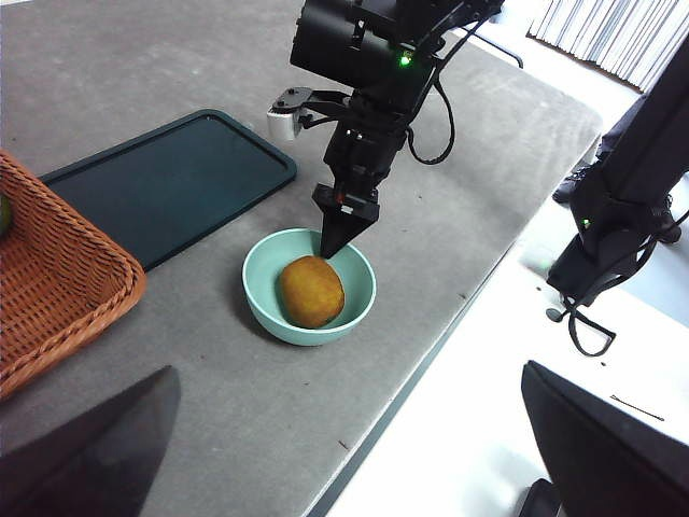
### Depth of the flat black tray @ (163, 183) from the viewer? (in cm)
54.7

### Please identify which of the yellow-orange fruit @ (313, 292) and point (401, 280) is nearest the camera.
yellow-orange fruit @ (313, 292)

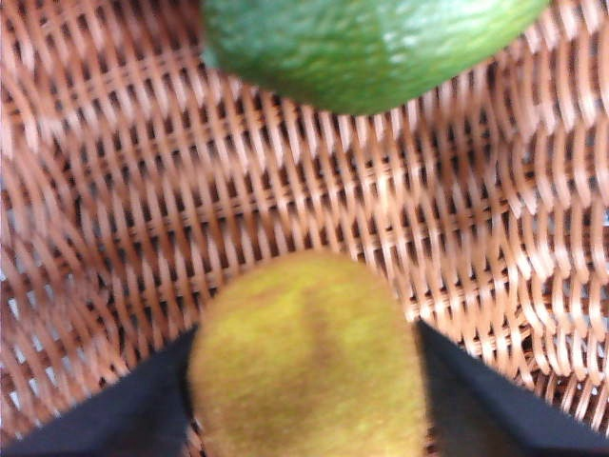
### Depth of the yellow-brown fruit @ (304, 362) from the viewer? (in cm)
8.4

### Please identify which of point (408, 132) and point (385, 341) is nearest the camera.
point (385, 341)

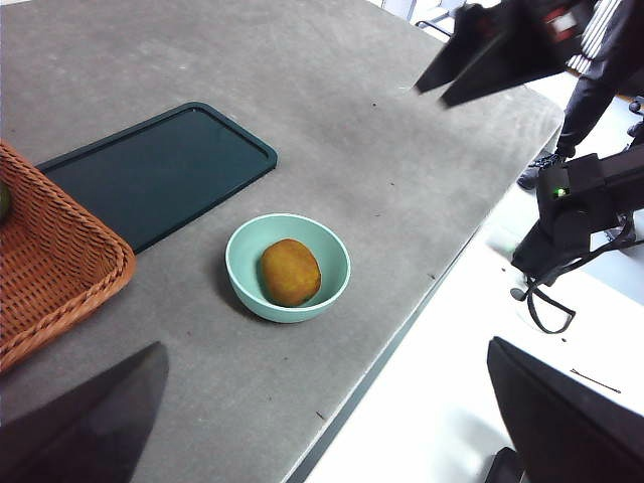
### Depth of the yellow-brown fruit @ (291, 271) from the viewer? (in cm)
44.4

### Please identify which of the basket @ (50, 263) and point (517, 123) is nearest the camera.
basket @ (50, 263)

